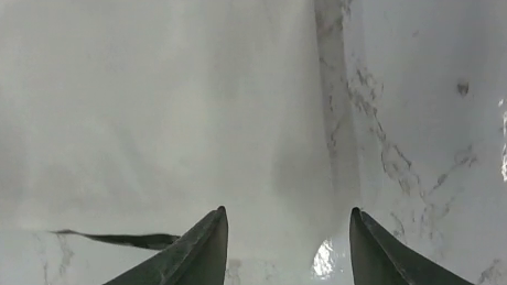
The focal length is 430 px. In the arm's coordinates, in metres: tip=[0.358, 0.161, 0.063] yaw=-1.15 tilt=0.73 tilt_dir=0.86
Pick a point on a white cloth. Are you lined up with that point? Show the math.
White cloth: pixel (132, 80)
Where the gripper would land, going straight down: (327, 185)
Gap right in the picture ≈ -0.096 m
Gap up in the picture ≈ 0.046 m
Picture right, in the arm's axes = (cos(yaw), sin(yaw)) = (cos(-1.15), sin(-1.15)) = (0.408, -0.913)
Picture up, in the arm's axes = (-sin(yaw), cos(yaw)) = (0.913, 0.408)
Move = gap right · picture right + gap up · picture up = -0.096 · (0.408, -0.913) + 0.046 · (0.913, 0.408) = (0.003, 0.106) m
Goal = tip + move = (0.358, 0.161) + (0.003, 0.106) = (0.361, 0.267) m
Distance to move = √(0.003² + 0.106²) = 0.106 m
Lined up (within 0.02 m)? 0.106 ≥ 0.02, so no
